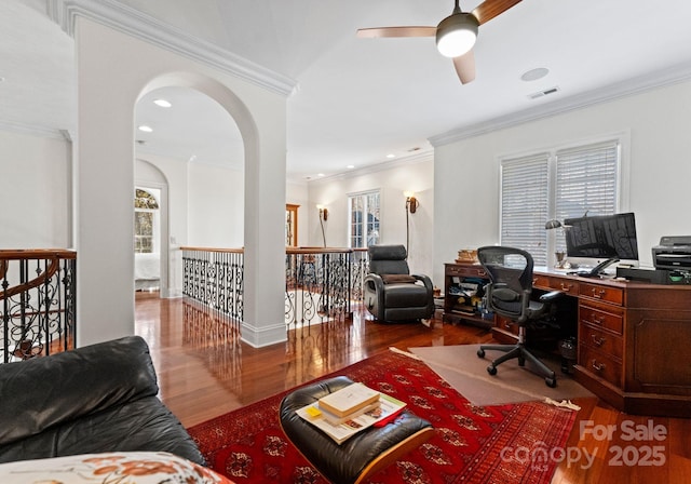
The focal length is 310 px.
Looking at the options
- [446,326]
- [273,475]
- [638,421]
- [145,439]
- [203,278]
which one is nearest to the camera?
[145,439]

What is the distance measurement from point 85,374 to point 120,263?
4.17ft

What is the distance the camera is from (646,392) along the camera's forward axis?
214 centimetres

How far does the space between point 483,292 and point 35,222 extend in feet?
22.6

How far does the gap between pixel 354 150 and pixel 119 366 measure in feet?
17.7

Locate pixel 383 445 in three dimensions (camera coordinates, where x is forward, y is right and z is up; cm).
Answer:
(117, 15, -77)

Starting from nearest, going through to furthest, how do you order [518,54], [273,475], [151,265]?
[273,475], [518,54], [151,265]

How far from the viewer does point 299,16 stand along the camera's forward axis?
7.93 feet

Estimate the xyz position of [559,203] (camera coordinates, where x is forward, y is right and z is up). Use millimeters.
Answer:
(3943, 2739, 490)

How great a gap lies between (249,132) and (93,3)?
144cm

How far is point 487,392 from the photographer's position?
2379 millimetres

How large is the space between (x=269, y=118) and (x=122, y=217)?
5.69ft

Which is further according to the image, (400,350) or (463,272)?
(463,272)

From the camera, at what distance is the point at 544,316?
2.68 m

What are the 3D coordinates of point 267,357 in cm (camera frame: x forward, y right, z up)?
(301, -76, -112)

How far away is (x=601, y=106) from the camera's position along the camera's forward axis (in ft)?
11.7

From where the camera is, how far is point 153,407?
53.5 inches

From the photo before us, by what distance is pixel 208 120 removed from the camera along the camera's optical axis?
451cm

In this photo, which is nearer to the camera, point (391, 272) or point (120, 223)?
point (120, 223)

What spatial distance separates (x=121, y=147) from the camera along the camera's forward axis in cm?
238

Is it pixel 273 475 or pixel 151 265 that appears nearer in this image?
pixel 273 475

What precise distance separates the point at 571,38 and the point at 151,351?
16.0 ft

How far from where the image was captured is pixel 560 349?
285 centimetres
